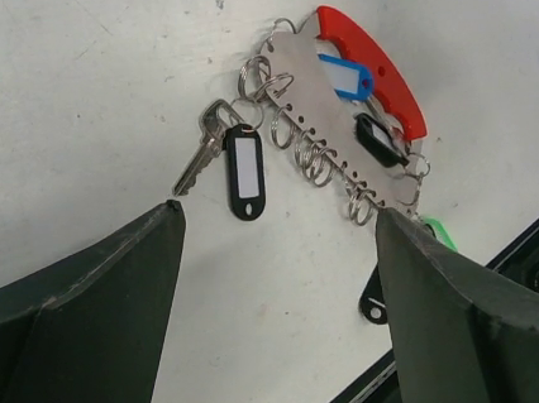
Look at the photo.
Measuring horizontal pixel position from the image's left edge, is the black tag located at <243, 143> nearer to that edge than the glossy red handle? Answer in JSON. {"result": "yes"}
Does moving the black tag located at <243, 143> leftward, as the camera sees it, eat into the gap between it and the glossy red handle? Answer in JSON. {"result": "no"}
